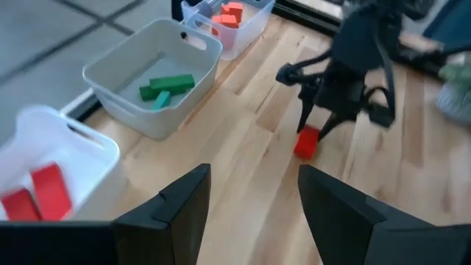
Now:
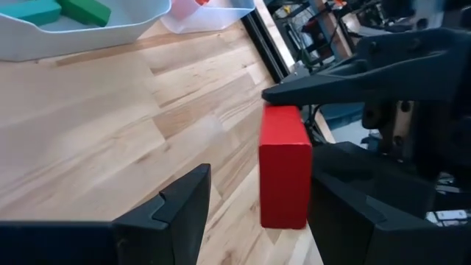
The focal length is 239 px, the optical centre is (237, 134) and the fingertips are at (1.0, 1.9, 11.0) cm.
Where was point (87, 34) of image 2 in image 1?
[190, 96]
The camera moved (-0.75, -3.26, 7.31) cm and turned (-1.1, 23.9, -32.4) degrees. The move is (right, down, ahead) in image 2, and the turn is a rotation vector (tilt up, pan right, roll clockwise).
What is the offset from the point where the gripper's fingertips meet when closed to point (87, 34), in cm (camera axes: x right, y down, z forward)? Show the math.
In image 1: (190, 96)
Lens distortion: small, but the parallax is too slight for a reliable depth
Estimated depth ≈ 25.3 cm
Right of the camera ≈ -16.0 cm
Down from the camera ≈ -10.8 cm
From the fingertips = (right, down, depth) - fingertips = (-16.0, -10.8, 25.3) - (1.0, 1.9, 11.0) = (-17.0, -12.7, 14.3) cm
If I closed now, would that point be between the fingertips? no
